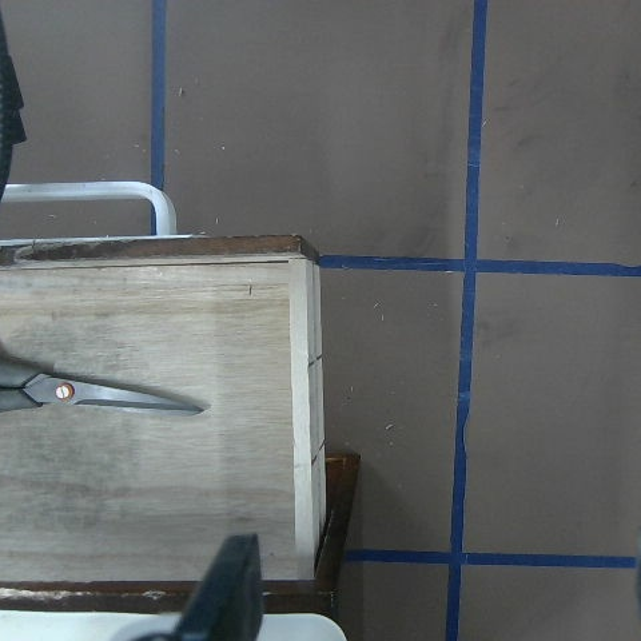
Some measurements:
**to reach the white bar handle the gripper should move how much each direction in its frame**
204 mm left, 109 mm up, 182 mm forward.

